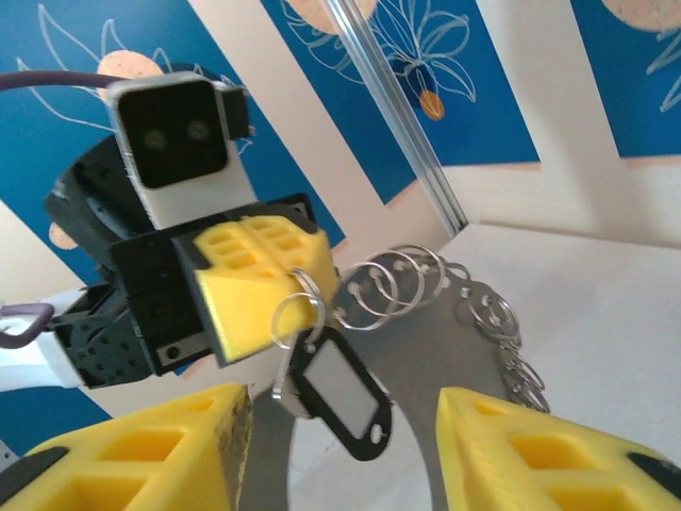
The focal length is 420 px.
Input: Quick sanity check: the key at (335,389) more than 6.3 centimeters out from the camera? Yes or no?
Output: yes
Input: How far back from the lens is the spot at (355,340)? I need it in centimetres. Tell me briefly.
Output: Measured from the camera, the spot at (355,340) is 13.8 centimeters away.
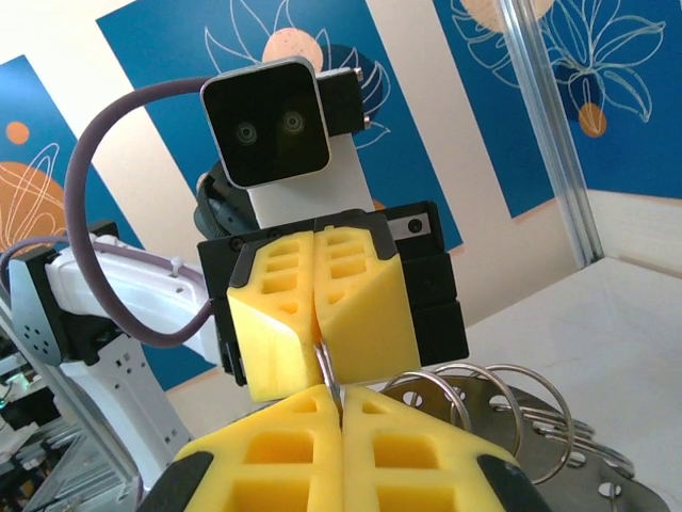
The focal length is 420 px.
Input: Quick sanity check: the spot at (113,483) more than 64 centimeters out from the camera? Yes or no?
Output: yes
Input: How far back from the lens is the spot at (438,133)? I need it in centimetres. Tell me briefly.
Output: Measured from the camera, the spot at (438,133) is 76.4 centimeters away.
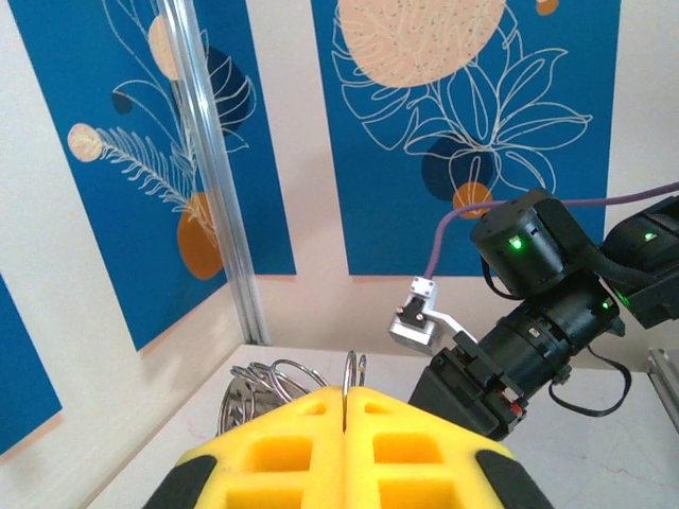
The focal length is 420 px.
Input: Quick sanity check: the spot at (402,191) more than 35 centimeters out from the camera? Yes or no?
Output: yes
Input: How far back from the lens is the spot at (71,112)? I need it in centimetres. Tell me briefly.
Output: Measured from the camera, the spot at (71,112) is 53.7 centimeters away.
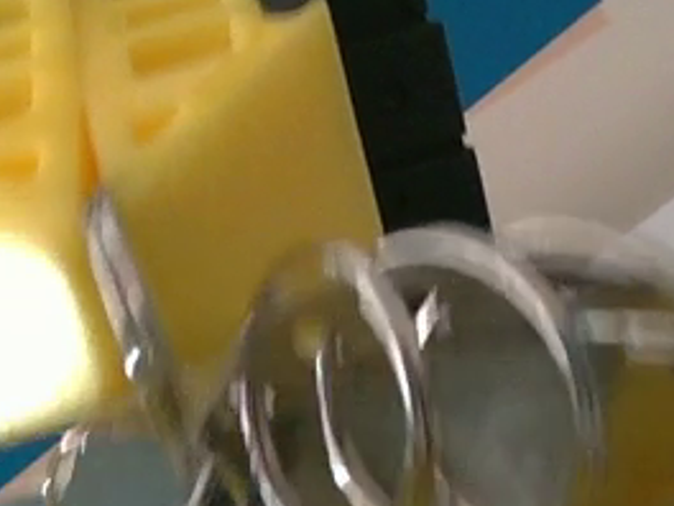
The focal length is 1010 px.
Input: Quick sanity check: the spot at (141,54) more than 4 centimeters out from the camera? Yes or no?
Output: yes
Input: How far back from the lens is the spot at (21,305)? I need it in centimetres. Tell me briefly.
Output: Measured from the camera, the spot at (21,305) is 7.8 centimeters away.
